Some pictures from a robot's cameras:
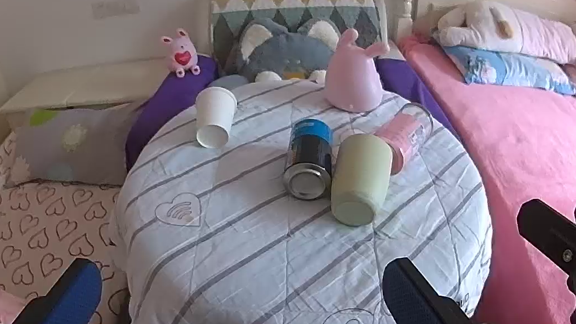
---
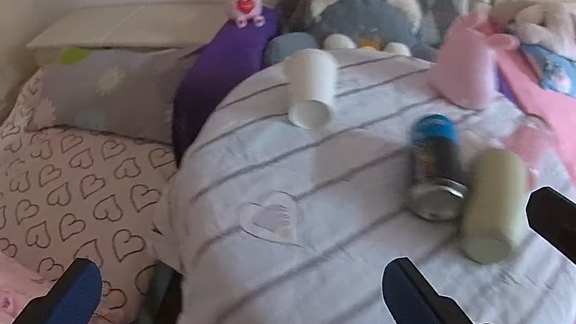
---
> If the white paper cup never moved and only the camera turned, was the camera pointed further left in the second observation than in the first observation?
yes
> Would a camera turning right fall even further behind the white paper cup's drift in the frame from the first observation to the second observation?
no
